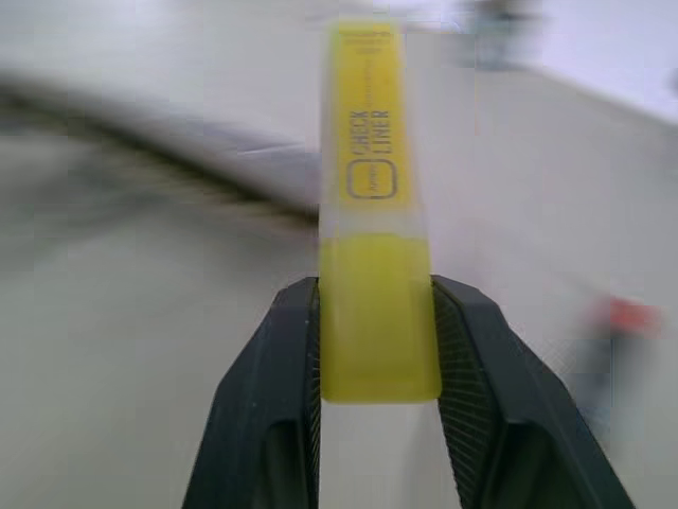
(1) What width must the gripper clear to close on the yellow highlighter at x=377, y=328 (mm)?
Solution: 24 millimetres
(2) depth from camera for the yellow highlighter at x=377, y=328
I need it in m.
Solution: 0.086 metres
